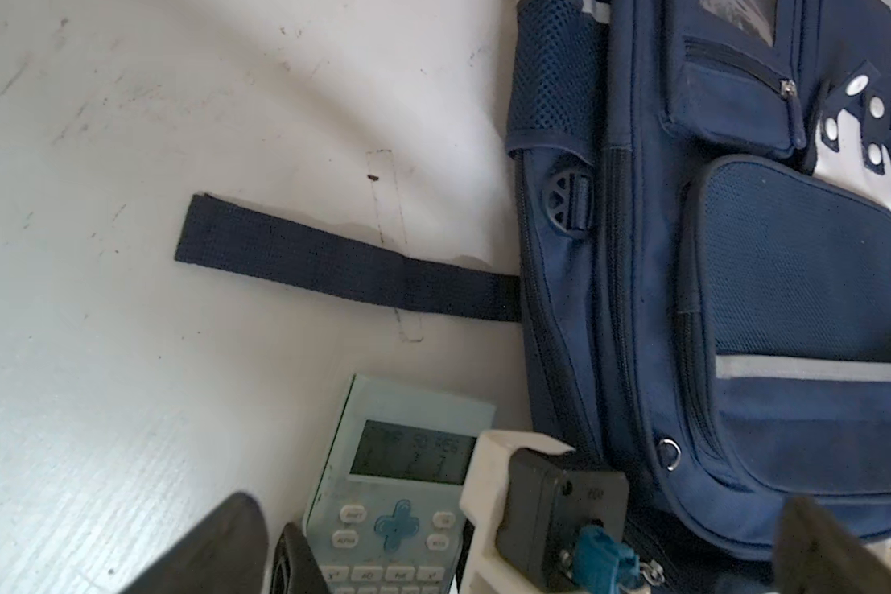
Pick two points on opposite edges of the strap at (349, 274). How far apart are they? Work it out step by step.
Real size ≈ 2.4 cm
Edge pixels: (344, 297), (357, 241)
Apparent size = √((357 − 344)² + (297 − 241)²) = 57 px
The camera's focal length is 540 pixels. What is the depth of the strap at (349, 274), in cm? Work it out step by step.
Distance = focal length × real size ÷ apparent size = 540 × 2.4 ÷ 57 = 22.7 cm
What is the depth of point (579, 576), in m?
0.175
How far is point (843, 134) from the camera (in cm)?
36.4
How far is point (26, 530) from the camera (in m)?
0.185
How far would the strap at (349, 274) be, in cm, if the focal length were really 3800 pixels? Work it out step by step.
Distance = focal length × real size ÷ apparent size = 3800 × 2.4 ÷ 57 = 160.0 cm
